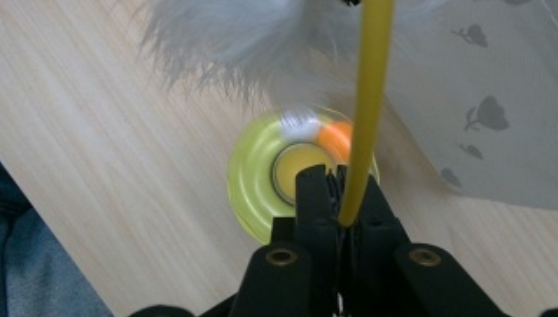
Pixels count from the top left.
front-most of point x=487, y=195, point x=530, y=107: point x=530, y=107
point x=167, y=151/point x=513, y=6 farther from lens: point x=167, y=151
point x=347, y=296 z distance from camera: 84 millimeters
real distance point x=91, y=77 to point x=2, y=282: 179 millimeters
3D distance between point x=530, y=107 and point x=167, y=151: 241 millimeters
